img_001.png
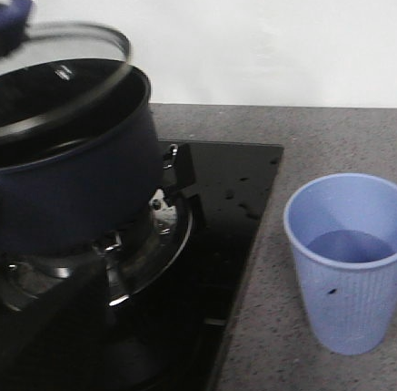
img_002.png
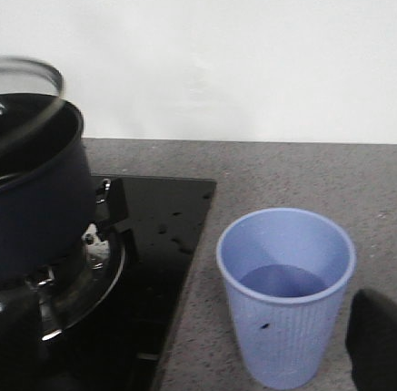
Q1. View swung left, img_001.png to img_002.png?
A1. No

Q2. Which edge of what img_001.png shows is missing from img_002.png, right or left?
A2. Left

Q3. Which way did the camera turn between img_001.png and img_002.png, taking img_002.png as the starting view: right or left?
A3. Left

